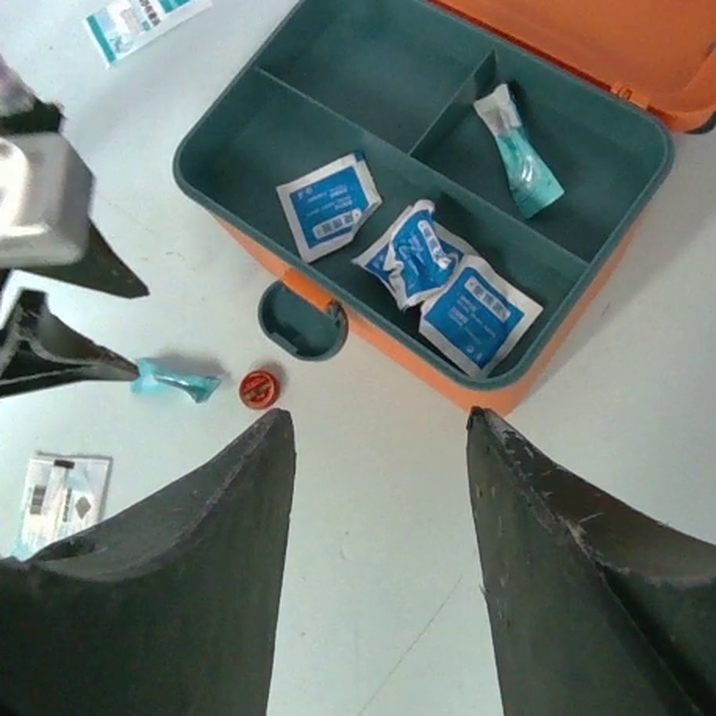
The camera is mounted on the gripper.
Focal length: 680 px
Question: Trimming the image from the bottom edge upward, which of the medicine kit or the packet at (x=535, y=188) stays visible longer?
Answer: The medicine kit

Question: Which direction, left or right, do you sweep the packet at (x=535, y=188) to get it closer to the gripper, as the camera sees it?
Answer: Left

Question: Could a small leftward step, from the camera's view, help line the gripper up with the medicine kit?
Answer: No

